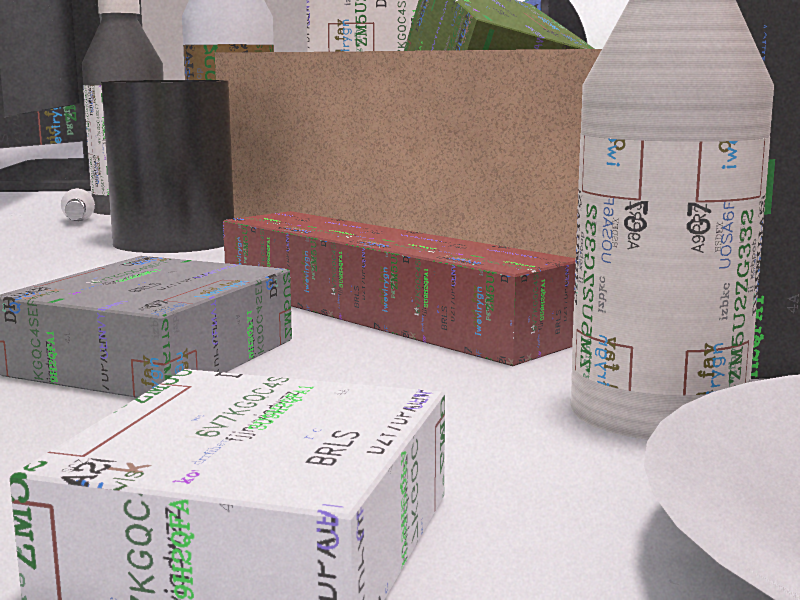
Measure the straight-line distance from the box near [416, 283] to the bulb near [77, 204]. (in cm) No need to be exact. ~38 cm
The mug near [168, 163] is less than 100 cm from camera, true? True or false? true
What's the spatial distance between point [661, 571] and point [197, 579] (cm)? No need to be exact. ~11 cm
